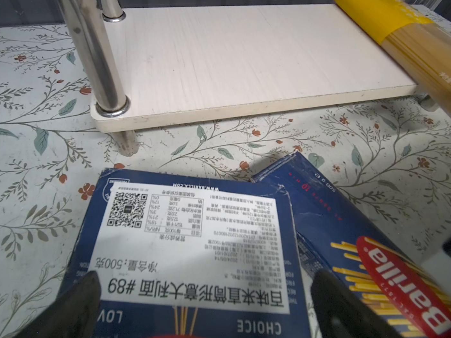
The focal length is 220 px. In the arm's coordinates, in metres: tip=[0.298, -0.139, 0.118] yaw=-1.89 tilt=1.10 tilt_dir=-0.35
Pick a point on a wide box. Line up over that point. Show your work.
Wide box: at (191, 243)
Where the gripper would land: (200, 293)
Gap right in the picture ≈ -0.006 m
Gap up in the picture ≈ 0.025 m
Picture right, in the arm's axes = (cos(yaw), sin(yaw)) = (cos(-1.89), sin(-1.89)) = (-0.314, -0.949)
Picture up, in the arm's axes = (-sin(yaw), cos(yaw)) = (0.949, -0.314)
Move = gap right × picture right + gap up × picture up = -0.006 × (-0.314, -0.949) + 0.025 × (0.949, -0.314) = (0.026, -0.002) m
New position = tip + move = (0.298, -0.139) + (0.026, -0.002) = (0.324, -0.141) m
Distance to move = √(0.026² + (-0.002)²) = 0.026 m
Lined up before the move (within 0.02 m)? 0.026 ≥ 0.02, so no
